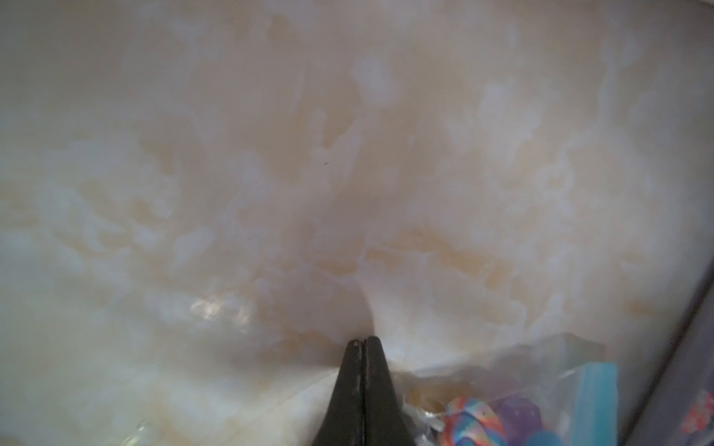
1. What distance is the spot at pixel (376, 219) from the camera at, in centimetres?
8.8 cm
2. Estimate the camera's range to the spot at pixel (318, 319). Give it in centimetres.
9.0 cm
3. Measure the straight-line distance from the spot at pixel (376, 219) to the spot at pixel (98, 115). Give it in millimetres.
86 mm
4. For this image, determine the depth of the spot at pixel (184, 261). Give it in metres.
0.080 m
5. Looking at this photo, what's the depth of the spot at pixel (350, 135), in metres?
0.082 m
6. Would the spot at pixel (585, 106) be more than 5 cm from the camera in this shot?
yes
